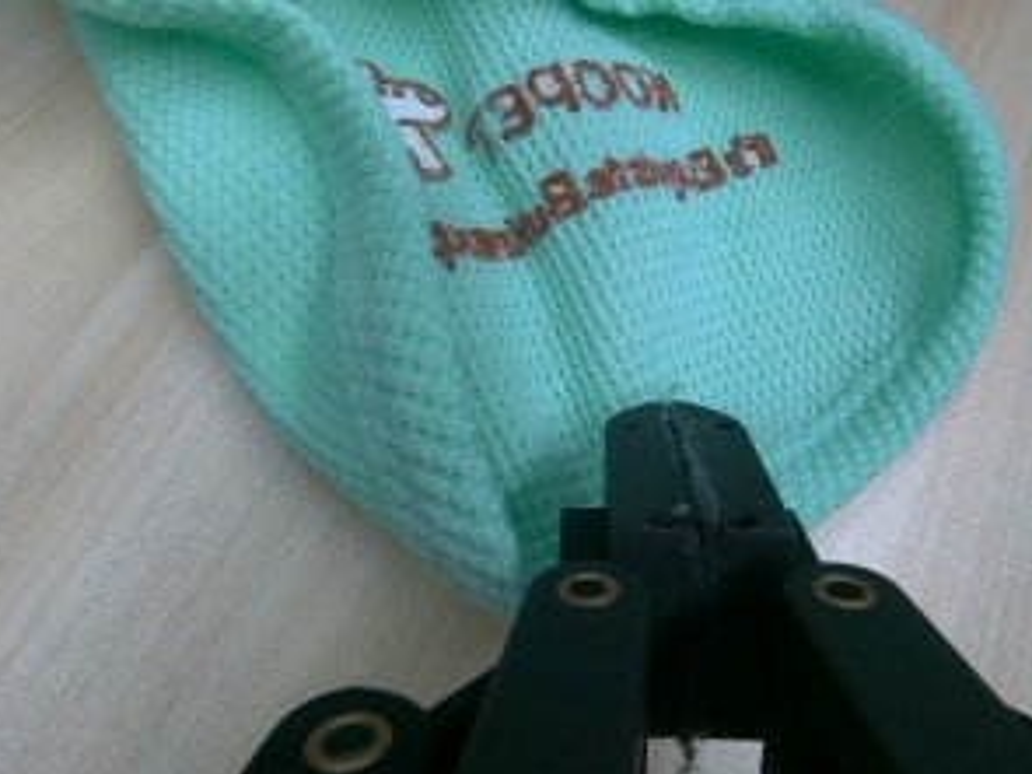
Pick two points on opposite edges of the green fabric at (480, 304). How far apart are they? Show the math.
Physical size ≈ 11.5 cm
Endpoints: (201, 304), (995, 304)
Apparent size = 995 - 201 = 794 px
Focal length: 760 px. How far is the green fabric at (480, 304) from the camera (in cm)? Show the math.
Depth = focal length × physical size / apparent size = 760 × 11.5 / 794 = 11.0 cm
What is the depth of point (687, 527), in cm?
7.7
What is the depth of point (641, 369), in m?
0.10
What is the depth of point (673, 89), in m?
0.12
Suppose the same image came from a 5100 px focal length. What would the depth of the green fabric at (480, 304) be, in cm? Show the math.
Depth = focal length × physical size / apparent size = 5100 × 11.5 / 794 = 73.9 cm
